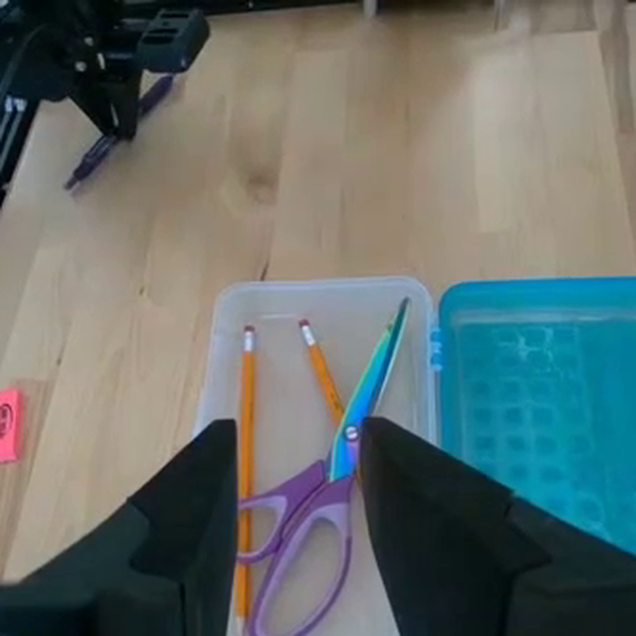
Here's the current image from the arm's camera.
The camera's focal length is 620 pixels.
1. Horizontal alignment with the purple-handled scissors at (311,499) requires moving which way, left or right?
right
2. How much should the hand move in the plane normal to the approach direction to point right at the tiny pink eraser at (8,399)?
left by 173mm, down by 129mm
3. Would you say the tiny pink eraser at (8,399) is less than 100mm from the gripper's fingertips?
no
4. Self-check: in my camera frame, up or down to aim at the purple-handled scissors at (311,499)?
down
